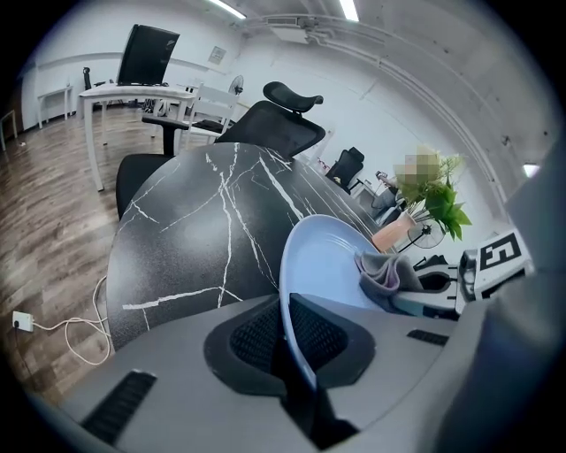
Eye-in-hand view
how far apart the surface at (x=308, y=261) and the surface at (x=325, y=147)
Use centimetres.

Best guess: 292.5 centimetres.

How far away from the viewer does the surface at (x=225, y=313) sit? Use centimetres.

7.1 centimetres or so.

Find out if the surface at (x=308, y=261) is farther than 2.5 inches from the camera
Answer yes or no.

Yes

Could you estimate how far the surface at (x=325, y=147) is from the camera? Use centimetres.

I'd estimate 239.9 centimetres.

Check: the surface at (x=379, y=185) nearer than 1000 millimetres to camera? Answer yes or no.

No

